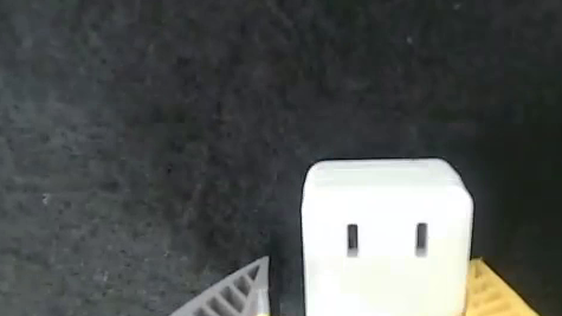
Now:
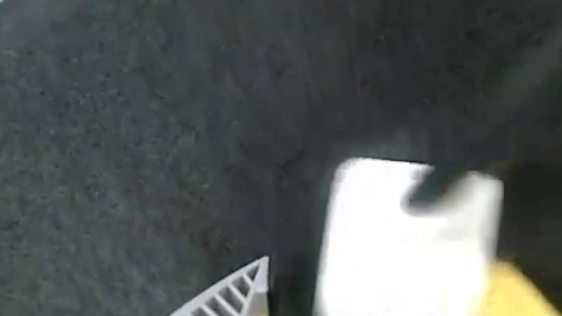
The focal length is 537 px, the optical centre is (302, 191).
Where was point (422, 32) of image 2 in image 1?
out of view
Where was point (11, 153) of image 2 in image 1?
out of view
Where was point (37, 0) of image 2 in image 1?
out of view
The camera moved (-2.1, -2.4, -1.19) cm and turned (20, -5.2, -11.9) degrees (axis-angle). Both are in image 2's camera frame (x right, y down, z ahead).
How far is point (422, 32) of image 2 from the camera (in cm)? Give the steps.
Same point in image 1: out of view, so can't triangulate
Estimated depth ≈ 12.5 cm
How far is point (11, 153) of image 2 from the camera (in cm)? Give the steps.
Same point in image 1: out of view, so can't triangulate
Estimated depth ≈ 14.4 cm
